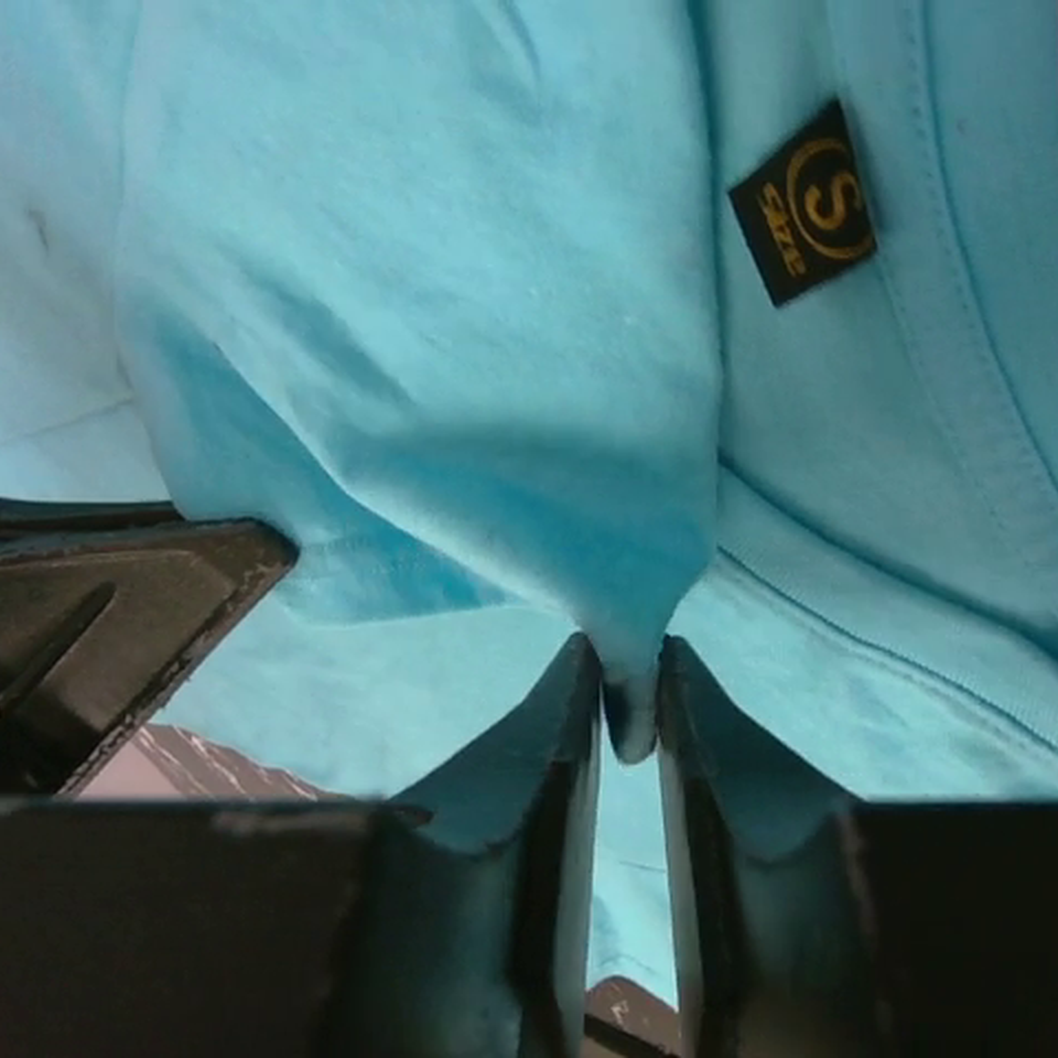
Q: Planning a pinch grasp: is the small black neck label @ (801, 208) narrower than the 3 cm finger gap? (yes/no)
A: yes
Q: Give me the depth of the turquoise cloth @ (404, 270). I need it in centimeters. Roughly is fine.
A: about 15 cm
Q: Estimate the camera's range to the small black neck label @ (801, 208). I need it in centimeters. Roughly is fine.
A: about 10 cm
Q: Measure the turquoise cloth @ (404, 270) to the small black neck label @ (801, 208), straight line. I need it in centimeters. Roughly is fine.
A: about 8 cm
